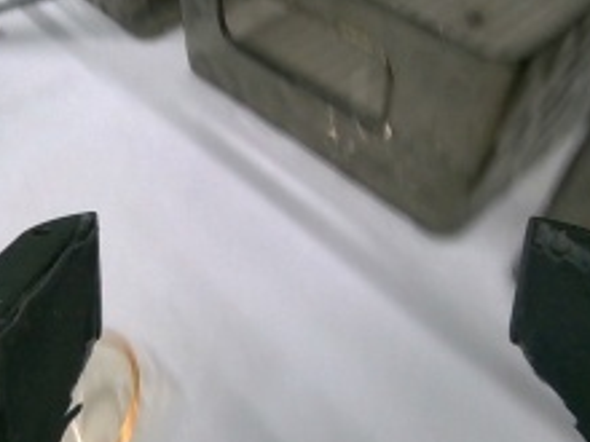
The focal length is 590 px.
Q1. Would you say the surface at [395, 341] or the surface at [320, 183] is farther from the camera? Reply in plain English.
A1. Looks like the surface at [320, 183].

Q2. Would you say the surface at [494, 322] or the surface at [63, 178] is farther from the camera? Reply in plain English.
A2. Looks like the surface at [63, 178].

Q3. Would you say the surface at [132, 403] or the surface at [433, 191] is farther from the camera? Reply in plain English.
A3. Looks like the surface at [433, 191].

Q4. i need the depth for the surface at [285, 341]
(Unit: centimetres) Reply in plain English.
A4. Approximately 18.4 centimeters.

